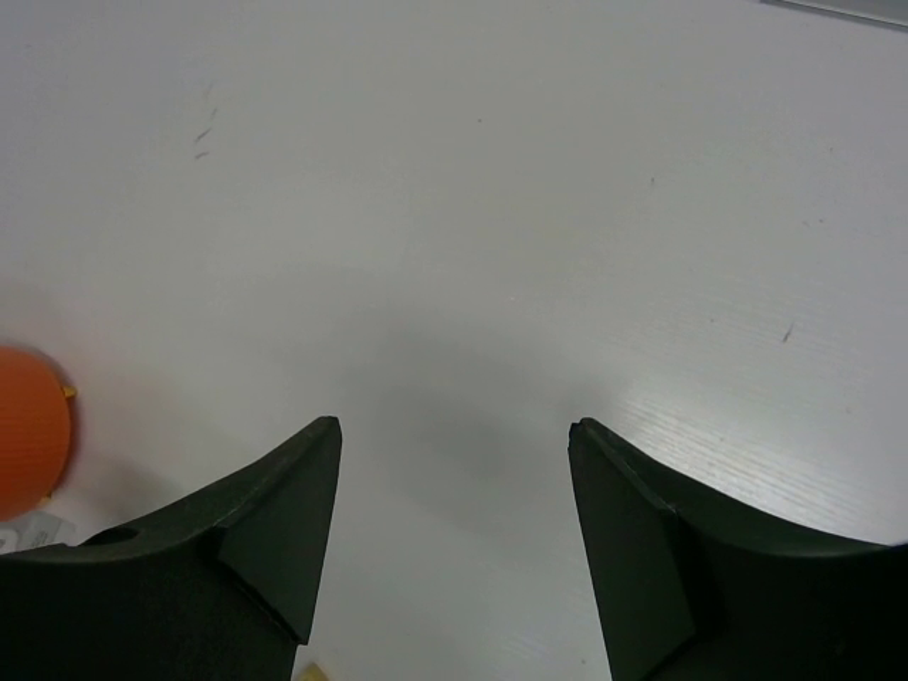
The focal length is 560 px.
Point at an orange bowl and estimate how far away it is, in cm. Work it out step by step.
Location: (36, 419)
Edges: (36, 356), (36, 505)
Span in pixels = 505 - 356 = 149 px
True span ≈ 11.7 cm
Depth = focal length · true span / span in pixels = 560 · 11.7 / 149 = 44.0 cm
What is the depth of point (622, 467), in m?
0.104
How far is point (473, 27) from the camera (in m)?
0.424
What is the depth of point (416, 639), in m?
0.378
